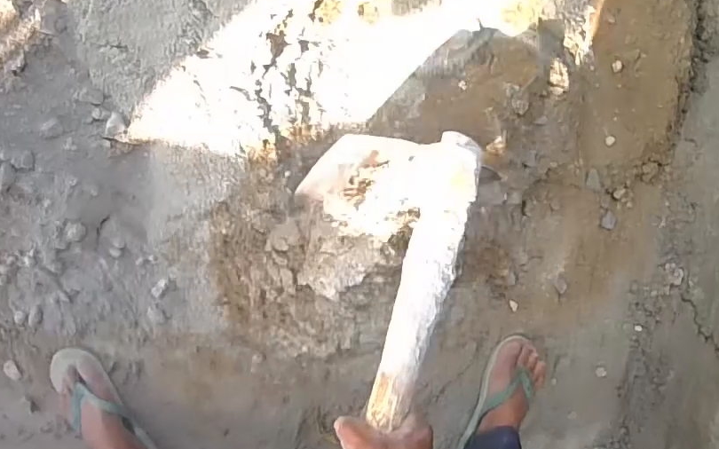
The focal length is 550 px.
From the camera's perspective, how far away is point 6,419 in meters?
0.81

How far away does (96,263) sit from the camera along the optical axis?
742 millimetres

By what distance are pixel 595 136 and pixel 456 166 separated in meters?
0.47

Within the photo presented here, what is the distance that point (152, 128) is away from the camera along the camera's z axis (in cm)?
68.7

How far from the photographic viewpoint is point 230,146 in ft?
2.25

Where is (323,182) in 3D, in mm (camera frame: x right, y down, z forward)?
(-40, -47, 603)

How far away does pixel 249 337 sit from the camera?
82.4 centimetres

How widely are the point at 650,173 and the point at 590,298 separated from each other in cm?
25.5

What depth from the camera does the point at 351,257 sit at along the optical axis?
2.058 ft

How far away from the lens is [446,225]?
0.46m

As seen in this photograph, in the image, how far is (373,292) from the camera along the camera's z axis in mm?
683

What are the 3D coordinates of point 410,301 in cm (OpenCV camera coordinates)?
(4.4, 6.6, 46.8)

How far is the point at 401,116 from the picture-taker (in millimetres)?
758

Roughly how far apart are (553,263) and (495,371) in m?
0.22

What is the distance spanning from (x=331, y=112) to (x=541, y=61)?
289 mm

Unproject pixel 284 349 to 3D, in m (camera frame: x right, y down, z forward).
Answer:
(-0.116, 0.193, 0.827)
